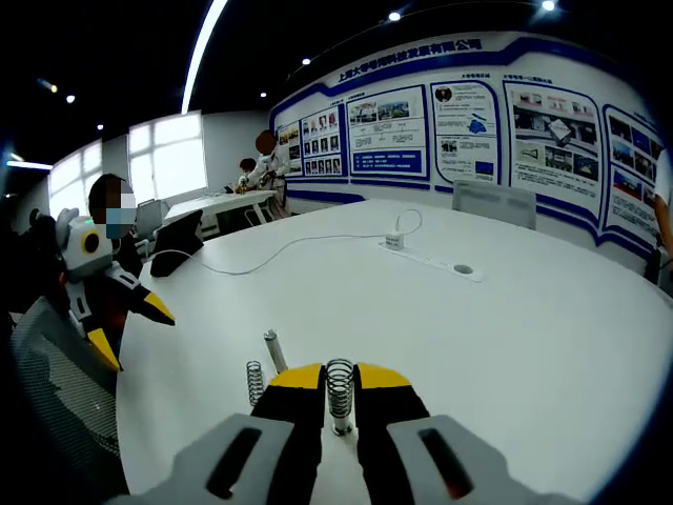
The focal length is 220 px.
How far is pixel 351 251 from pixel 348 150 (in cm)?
265.5

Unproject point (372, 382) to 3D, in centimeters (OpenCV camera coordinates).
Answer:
(1.4, 5.1, 8.2)

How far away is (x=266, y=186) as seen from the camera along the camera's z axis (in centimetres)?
239.1

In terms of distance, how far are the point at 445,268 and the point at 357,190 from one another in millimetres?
2671

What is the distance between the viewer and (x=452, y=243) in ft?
1.710

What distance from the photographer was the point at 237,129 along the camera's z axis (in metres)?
3.700

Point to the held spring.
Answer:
(339, 388)

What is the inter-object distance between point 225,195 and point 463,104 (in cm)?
290.4

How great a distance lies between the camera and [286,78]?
3.114m

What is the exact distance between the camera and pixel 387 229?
63.7cm

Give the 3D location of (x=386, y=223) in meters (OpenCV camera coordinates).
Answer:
(0.150, -0.118, 0.702)

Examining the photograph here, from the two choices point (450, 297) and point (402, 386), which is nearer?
point (402, 386)

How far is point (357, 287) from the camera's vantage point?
0.359 meters

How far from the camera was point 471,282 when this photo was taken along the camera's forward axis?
344 mm

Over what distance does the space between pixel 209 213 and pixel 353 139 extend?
1.961 metres

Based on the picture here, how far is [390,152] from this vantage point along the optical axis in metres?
2.261

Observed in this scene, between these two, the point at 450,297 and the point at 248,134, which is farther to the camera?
the point at 248,134

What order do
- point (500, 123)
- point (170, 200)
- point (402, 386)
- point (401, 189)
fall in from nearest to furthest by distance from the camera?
point (402, 386) < point (500, 123) < point (401, 189) < point (170, 200)
